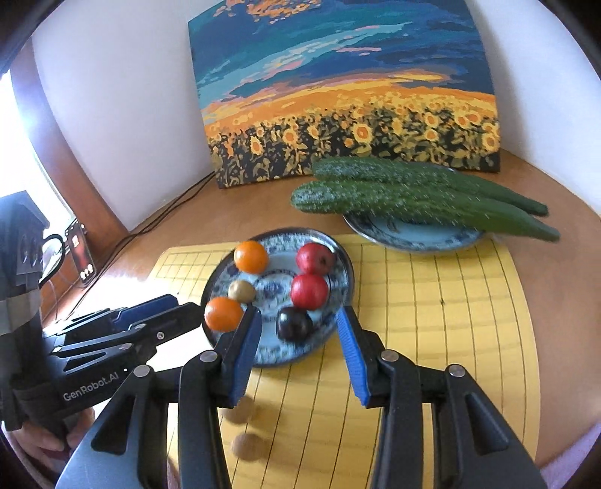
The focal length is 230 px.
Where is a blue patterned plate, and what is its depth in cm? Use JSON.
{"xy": [342, 271], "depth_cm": 19.6}
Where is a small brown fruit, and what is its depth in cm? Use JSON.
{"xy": [241, 290], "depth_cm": 19.7}
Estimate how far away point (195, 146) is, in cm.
43.4
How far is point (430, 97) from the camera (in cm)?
22.6
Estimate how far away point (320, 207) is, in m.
0.22
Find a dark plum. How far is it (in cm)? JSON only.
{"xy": [294, 324], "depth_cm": 15.7}
